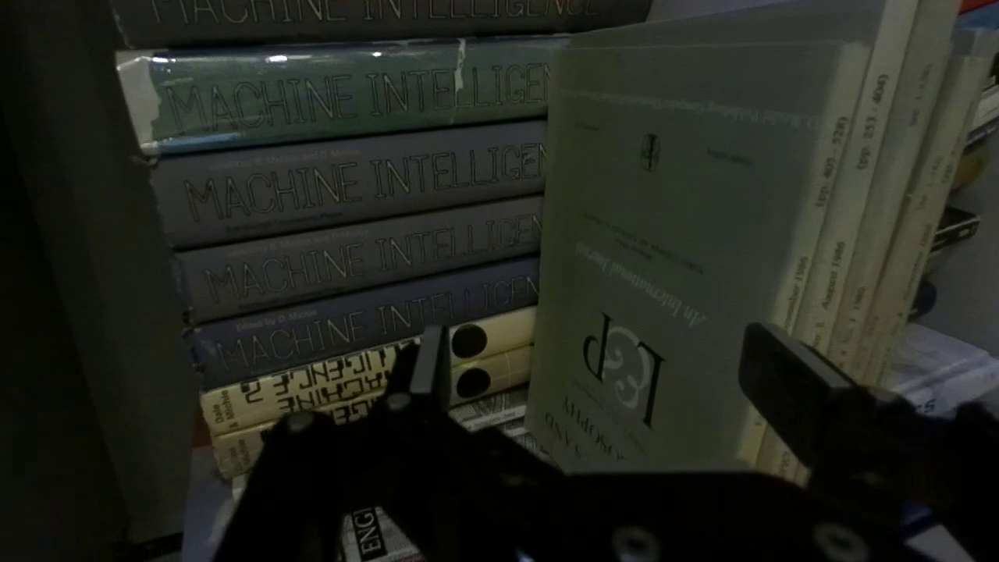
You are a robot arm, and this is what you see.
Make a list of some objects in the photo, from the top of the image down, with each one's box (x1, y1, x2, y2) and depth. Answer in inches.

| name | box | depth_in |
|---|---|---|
| white book | [826, 0, 959, 374] | 5.8 |
| white book | [848, 30, 999, 385] | 6.7 |
| dark gray book | [117, 35, 567, 155] | 9.0 |
| cream book | [528, 41, 869, 470] | 8.0 |
| white book | [971, 86, 999, 130] | 17.8 |
| dark gray book | [151, 120, 547, 248] | 9.6 |
| dark gray book | [175, 196, 542, 324] | 10.4 |
| dark gray book | [185, 257, 539, 389] | 11.1 |
| cream book | [200, 307, 536, 435] | 11.5 |
| white book | [884, 323, 995, 393] | 19.3 |
| cream book | [212, 346, 533, 478] | 11.9 |
| white book | [885, 357, 999, 415] | 18.1 |

